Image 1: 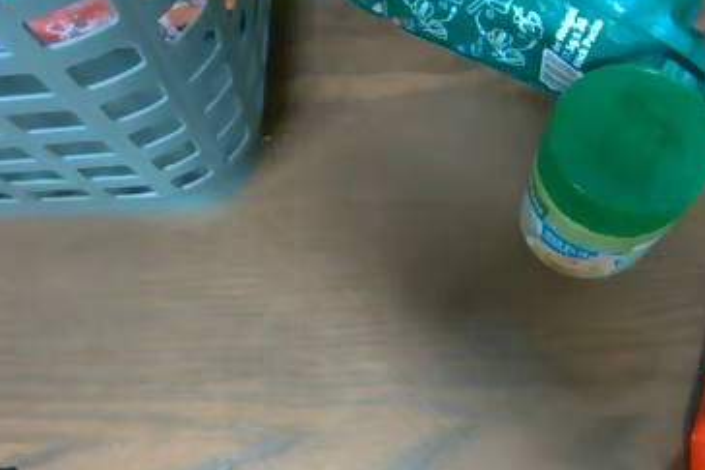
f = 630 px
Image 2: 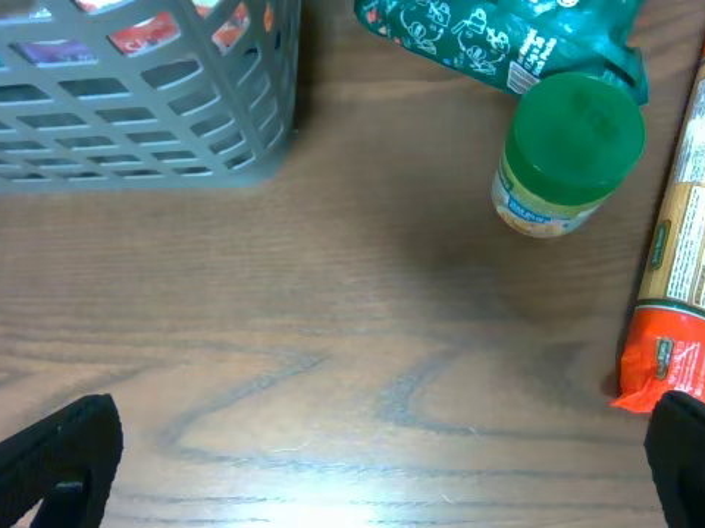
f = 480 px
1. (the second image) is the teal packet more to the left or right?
right
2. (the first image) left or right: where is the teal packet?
right
